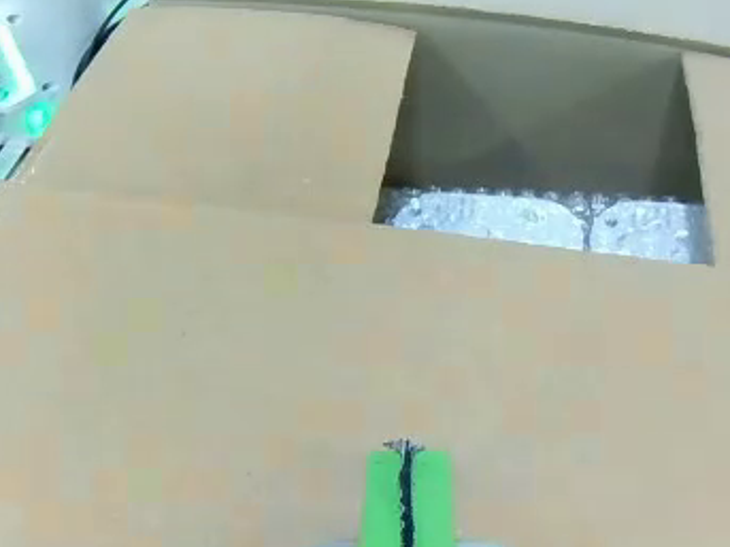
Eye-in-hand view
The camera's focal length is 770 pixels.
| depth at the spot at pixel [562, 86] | 30.9 cm |
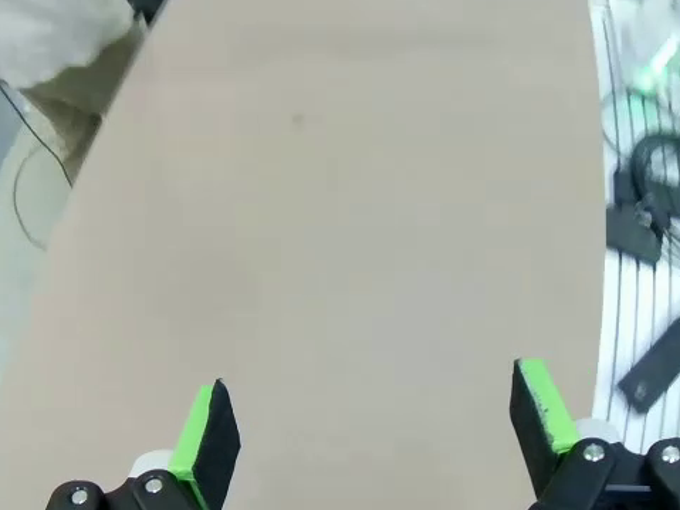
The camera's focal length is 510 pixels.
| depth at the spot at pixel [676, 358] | 58.4 cm |
